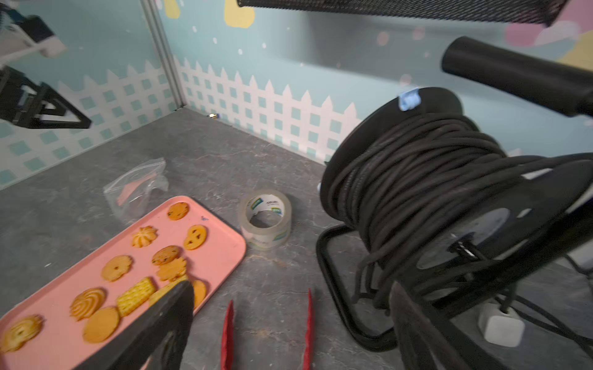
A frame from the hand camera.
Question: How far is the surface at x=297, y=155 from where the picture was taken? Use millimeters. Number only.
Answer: 590

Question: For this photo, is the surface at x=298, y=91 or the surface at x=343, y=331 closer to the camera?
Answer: surface at x=343, y=331

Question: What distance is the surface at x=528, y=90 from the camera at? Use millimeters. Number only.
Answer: 145

